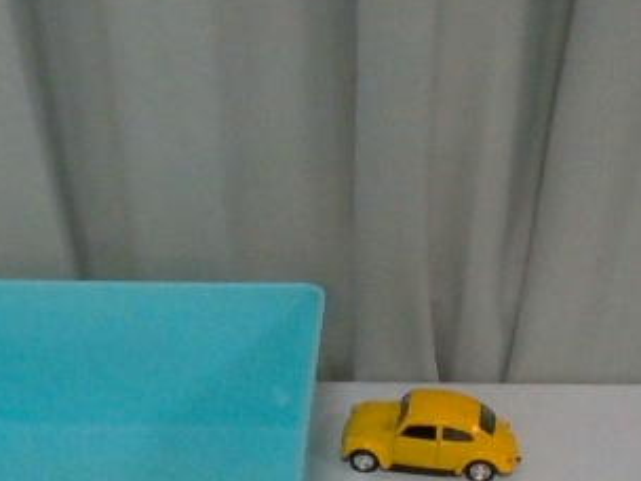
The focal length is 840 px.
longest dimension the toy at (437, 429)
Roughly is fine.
10 centimeters
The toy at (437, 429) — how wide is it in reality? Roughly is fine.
5 centimeters
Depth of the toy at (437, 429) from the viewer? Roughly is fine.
49 centimeters
